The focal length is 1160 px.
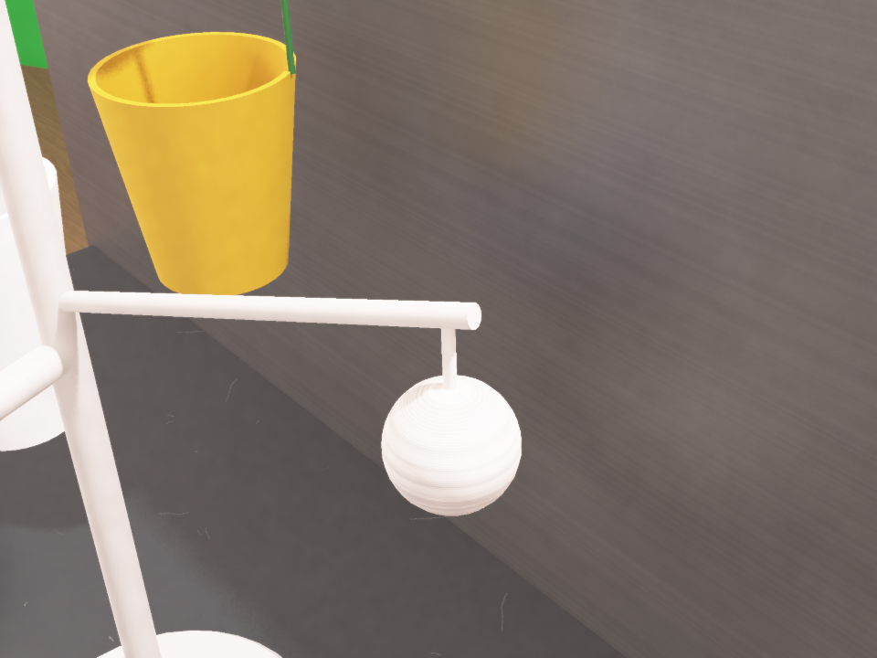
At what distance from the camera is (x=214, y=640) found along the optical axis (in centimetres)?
57.5

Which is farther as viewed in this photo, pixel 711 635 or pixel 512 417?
pixel 711 635

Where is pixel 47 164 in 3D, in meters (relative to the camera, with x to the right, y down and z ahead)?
(-0.153, -0.064, 0.455)

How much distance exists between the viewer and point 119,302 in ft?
1.222

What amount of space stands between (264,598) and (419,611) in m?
0.083

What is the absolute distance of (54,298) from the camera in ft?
1.271

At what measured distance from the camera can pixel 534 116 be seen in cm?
47.5

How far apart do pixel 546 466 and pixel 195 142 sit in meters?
0.229

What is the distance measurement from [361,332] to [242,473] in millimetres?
122

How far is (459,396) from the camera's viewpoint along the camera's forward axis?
1.042 ft

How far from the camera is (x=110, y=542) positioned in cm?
44.7

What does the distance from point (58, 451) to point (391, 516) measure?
0.725ft

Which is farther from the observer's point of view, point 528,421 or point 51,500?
point 51,500

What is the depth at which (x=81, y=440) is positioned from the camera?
419 millimetres

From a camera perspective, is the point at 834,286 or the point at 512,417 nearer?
the point at 512,417

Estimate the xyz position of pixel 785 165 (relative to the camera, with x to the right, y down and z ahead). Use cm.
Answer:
(11.6, -5.4, 38.8)

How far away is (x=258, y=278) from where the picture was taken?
51.9 cm
